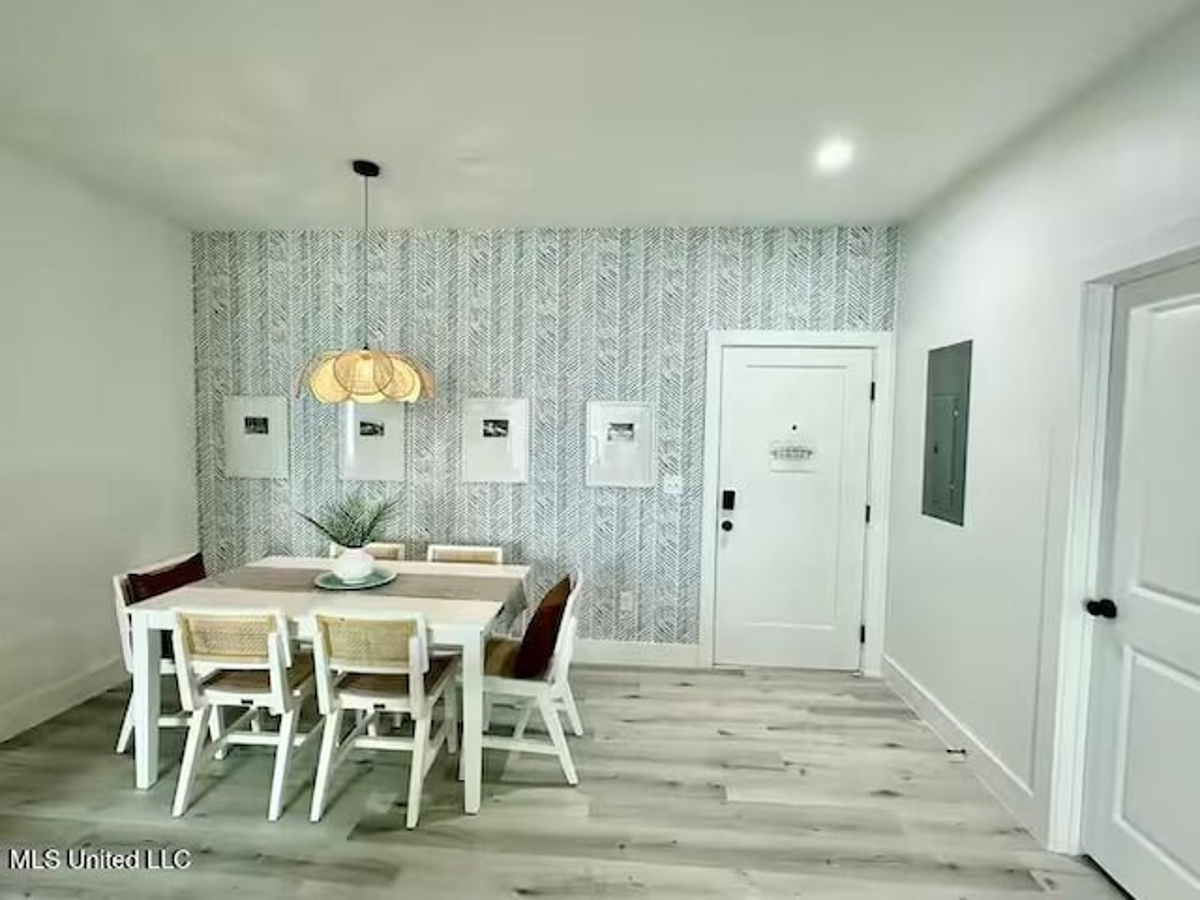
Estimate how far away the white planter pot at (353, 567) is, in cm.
295.9
